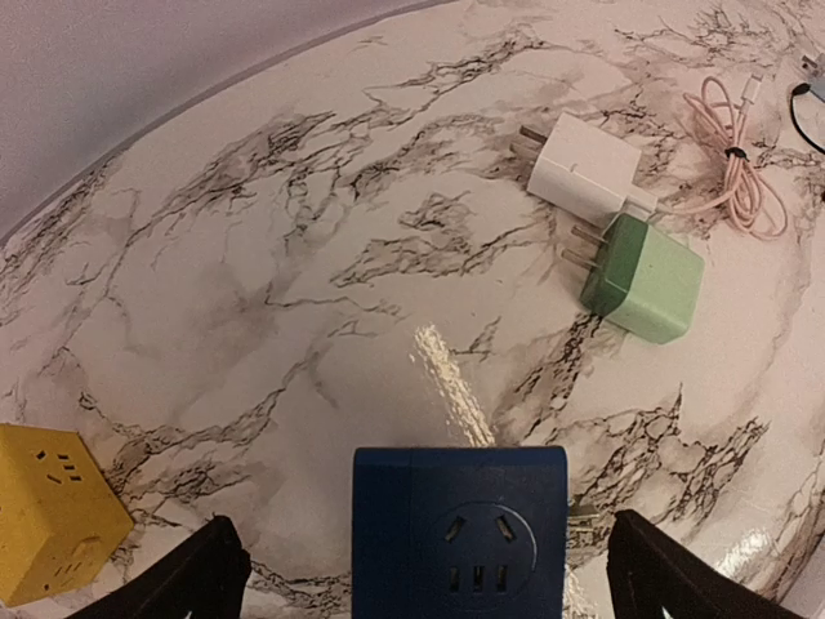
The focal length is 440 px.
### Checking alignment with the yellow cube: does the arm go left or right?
Left

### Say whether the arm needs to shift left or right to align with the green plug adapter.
Right

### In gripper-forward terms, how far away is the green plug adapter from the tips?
8.6 cm

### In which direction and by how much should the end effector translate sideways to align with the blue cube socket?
0.9 cm right

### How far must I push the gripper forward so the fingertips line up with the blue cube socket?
1.1 cm

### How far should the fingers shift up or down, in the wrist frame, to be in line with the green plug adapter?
3.4 cm up

